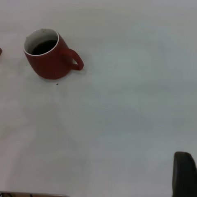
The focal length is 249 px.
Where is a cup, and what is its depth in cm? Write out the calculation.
Position in the image: (47, 62)
Opposite edges: (34, 71), (65, 42)
Span in the image = √((65 - 34)² + (71 - 42)²) = 42 px
True span ≈ 9.6 cm
Distance from the camera = focal length · true span / span in the image = 249 · 9.6 / 42 = 56.9 cm
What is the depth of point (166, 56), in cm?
60.1
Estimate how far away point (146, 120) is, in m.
0.520
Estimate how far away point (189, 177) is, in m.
0.099
